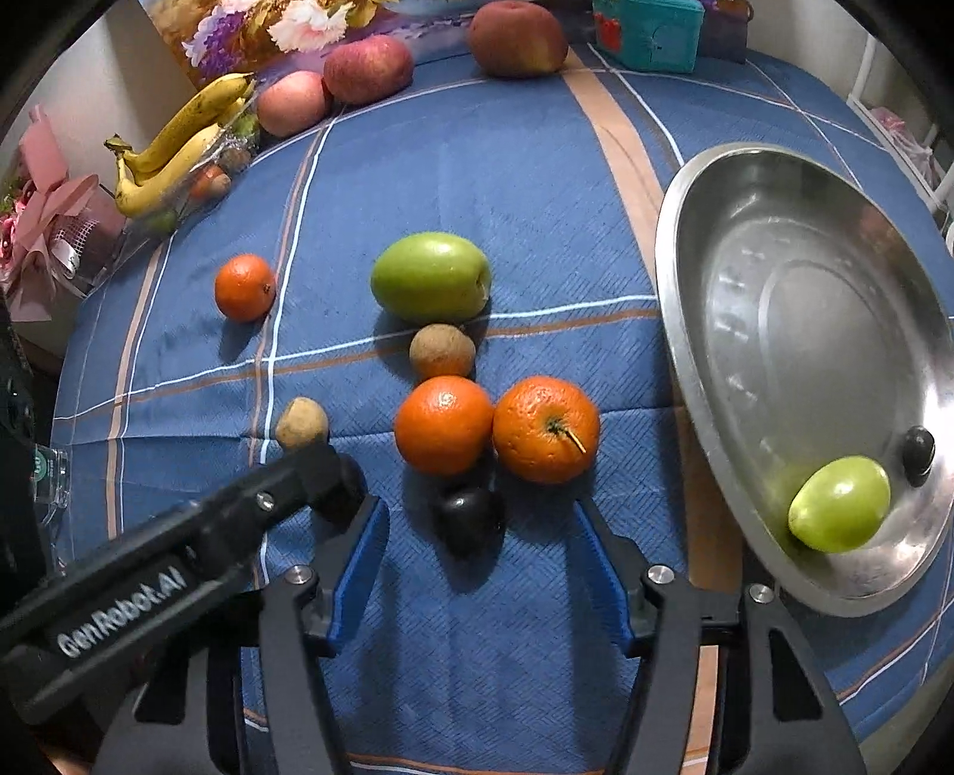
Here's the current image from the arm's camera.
### What's the orange at (445,421)'s width in centimeters?
Looks like 3.1 cm.

### camera to the steel bowl at (743,264) distance pls
Use centimeters.
The camera is 13.2 cm from the steel bowl at (743,264).

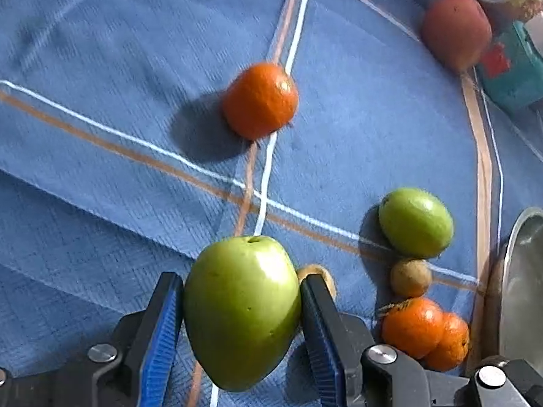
### camera to the orange at (259,104) distance pls
Use centimeters.
The camera is 17.2 cm from the orange at (259,104).

